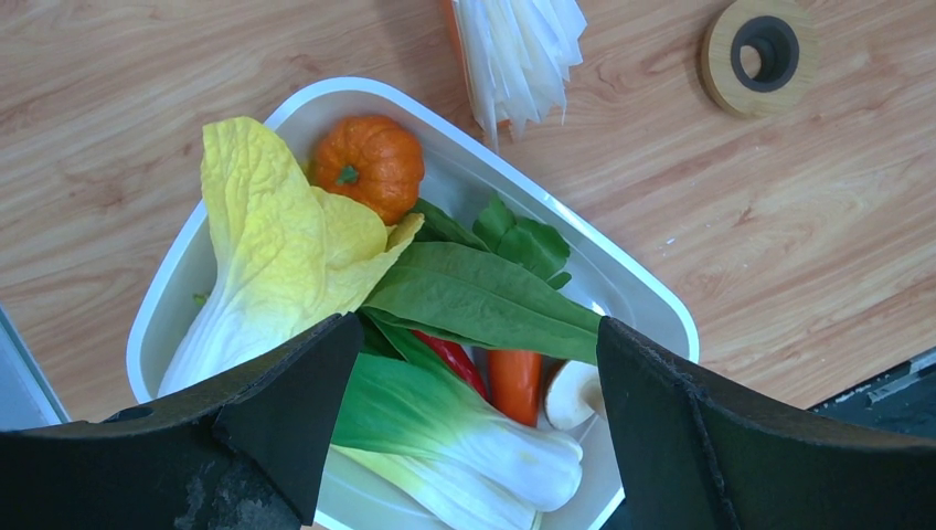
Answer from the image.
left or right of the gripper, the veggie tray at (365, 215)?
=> Looks like left.
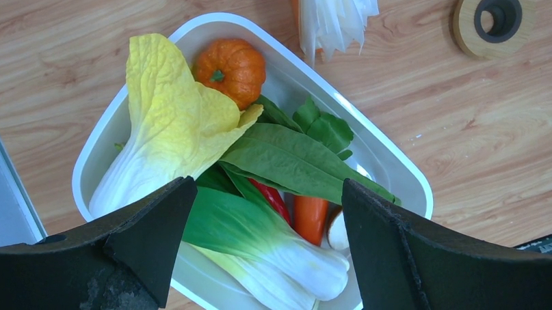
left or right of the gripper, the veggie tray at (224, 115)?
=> Looks like left.
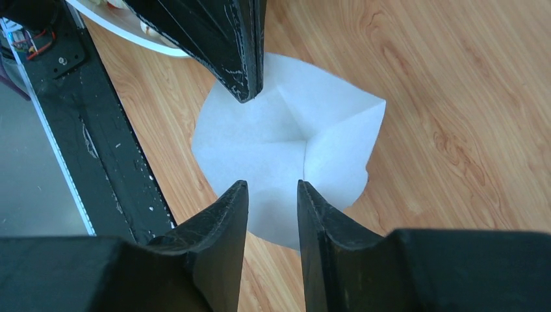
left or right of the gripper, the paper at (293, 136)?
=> Looks like right.
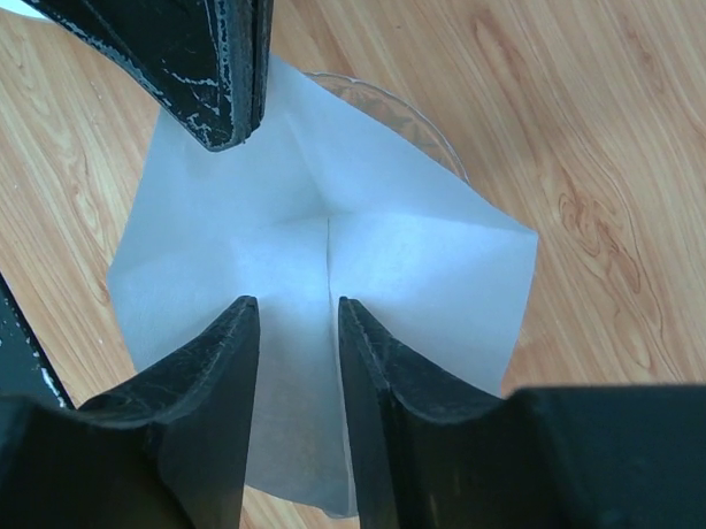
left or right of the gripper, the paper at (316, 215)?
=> Looks like right.
